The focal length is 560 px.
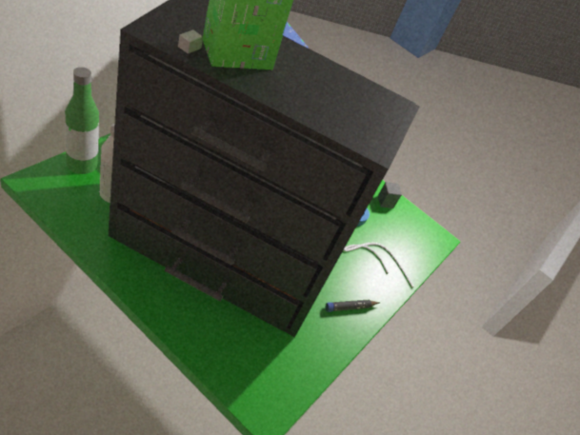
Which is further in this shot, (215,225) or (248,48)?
(215,225)

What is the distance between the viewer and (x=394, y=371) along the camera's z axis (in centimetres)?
216.7

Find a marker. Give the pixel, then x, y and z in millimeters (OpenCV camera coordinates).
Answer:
(350, 305), at (119, 174, 1110)

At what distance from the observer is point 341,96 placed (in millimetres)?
803

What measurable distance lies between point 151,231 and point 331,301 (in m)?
0.38

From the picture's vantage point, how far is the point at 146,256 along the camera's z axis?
105.6 centimetres

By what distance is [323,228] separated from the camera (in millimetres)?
824

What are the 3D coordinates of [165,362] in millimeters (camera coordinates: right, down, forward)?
(-427, 497, 1951)

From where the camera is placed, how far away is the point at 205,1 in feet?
2.85

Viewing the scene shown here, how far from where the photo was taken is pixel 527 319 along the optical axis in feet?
8.31

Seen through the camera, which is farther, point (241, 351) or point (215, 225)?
point (241, 351)

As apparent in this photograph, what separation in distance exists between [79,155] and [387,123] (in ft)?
2.12

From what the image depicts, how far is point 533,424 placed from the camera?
2.18 m

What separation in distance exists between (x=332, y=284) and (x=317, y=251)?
0.31 metres

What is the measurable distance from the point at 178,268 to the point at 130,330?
1061 millimetres

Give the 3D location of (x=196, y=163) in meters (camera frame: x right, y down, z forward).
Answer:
(-0.139, -0.081, 0.846)

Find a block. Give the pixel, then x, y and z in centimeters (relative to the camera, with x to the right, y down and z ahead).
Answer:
(190, 41), at (-13.3, -23.5, 75.4)

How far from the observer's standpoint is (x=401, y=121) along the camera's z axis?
80.3 centimetres
